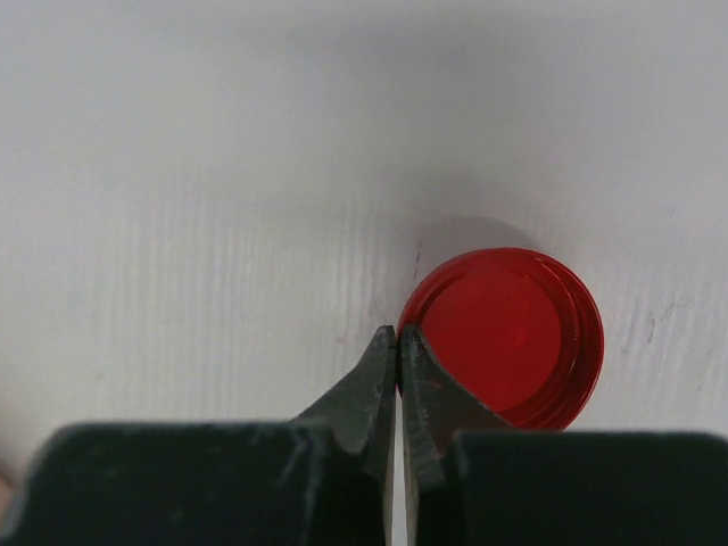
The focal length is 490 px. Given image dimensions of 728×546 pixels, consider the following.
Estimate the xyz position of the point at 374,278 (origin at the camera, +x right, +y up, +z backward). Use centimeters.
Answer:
(0.4, -0.2, -17.9)

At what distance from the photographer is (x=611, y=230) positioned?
16.3 centimetres

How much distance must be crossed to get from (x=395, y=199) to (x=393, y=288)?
1.25 inches

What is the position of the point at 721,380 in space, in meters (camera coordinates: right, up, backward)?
(0.127, -0.038, -0.163)

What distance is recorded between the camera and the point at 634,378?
0.552 feet

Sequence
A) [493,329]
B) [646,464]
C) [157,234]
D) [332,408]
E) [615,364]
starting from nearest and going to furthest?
[646,464], [332,408], [493,329], [615,364], [157,234]

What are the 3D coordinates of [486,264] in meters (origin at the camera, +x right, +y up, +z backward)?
(0.037, 0.003, -0.145)

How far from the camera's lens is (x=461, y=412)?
0.267 feet

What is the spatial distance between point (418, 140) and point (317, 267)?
0.06 meters

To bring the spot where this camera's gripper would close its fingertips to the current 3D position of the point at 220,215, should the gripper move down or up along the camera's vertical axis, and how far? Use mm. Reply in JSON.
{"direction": "up", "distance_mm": 40}

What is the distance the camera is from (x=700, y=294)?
0.16 meters

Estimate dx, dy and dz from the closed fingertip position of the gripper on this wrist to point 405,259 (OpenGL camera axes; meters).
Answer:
(0.004, 0.024, -0.027)

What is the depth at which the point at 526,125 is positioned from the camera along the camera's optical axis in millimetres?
163

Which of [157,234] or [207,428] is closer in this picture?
[207,428]

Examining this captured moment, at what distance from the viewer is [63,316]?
201 millimetres

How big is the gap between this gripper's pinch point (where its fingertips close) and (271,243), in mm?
64

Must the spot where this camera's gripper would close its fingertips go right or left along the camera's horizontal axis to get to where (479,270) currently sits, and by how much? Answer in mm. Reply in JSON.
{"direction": "right", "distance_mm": 23}

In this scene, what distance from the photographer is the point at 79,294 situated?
0.20 meters

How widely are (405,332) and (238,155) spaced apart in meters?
0.09

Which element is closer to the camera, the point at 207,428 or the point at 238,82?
the point at 207,428

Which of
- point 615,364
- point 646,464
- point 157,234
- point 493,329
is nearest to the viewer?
point 646,464

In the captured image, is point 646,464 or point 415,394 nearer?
point 646,464

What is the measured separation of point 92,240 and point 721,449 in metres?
0.21

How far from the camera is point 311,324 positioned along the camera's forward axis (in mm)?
185

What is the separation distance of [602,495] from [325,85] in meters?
0.17

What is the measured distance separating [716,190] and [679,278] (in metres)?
0.03

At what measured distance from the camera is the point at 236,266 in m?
0.19
